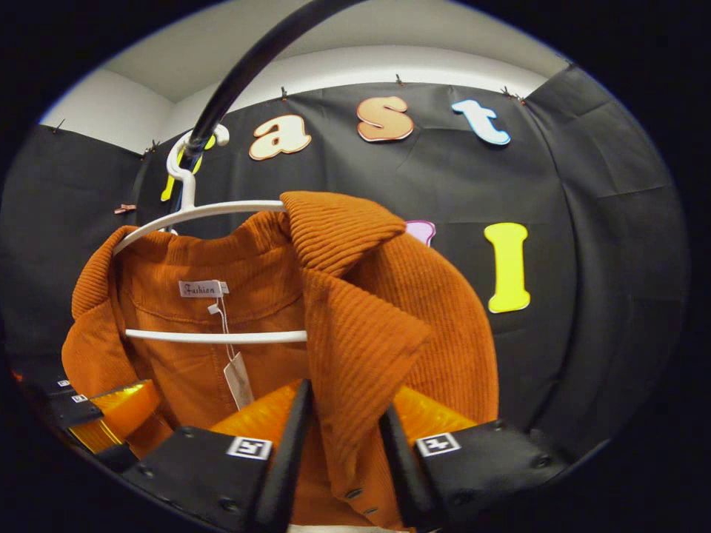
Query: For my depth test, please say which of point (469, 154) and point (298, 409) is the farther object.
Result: Point (469, 154).
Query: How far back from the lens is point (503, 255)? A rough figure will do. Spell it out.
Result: Sixty-two centimetres.
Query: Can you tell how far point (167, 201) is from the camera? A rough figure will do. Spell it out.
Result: Seventy centimetres.
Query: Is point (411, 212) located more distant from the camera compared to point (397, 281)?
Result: Yes.
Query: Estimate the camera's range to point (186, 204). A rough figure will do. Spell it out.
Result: Thirteen centimetres.
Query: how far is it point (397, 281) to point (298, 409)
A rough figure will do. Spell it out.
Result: Nine centimetres.
